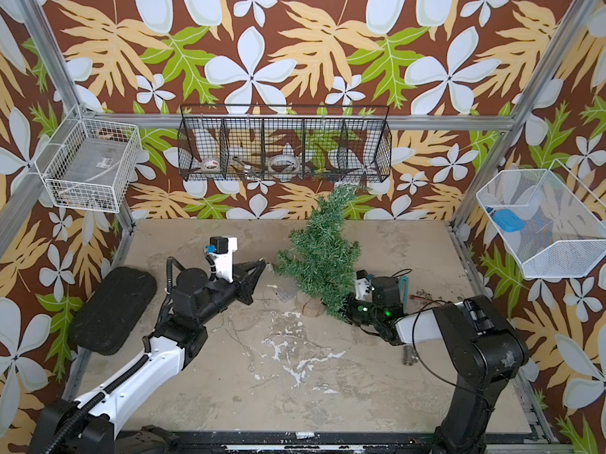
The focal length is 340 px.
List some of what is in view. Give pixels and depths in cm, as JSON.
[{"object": "black wire basket", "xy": [239, 143], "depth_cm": 101.8}, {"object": "blue object in basket", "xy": [504, 217], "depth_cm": 87.9}, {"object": "black zipper case", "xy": [113, 290], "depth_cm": 97.8}]
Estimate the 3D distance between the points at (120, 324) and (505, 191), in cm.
116.9
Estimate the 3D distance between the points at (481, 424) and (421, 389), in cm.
26.6
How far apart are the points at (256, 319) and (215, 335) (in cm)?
12.5
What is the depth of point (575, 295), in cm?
77.0
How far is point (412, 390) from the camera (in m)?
0.873
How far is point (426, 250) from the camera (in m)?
1.165
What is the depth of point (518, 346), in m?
0.526
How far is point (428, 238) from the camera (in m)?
1.218
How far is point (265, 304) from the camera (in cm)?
103.1
